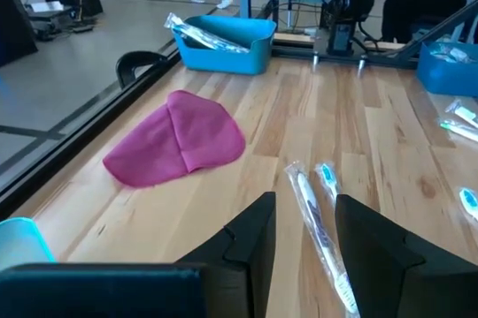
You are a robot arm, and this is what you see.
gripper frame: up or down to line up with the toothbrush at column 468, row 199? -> Down.
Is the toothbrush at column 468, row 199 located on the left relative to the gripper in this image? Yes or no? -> No.
